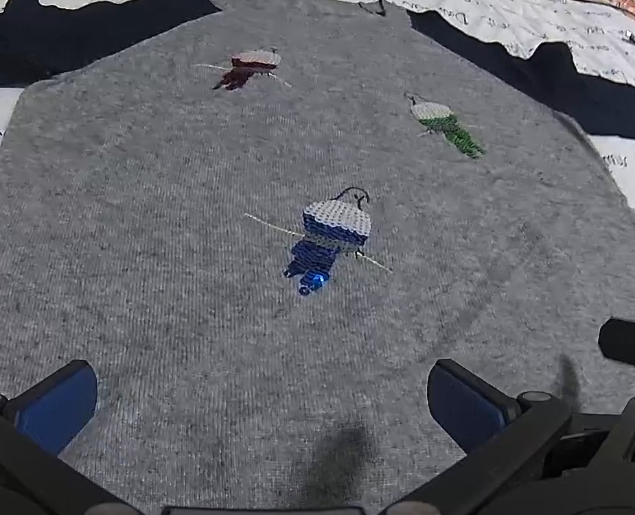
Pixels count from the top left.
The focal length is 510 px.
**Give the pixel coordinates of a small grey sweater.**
(x=256, y=212)

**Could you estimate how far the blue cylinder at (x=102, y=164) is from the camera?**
not in the image

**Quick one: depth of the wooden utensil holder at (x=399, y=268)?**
no wooden utensil holder visible

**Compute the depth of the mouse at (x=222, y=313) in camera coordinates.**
mouse not visible

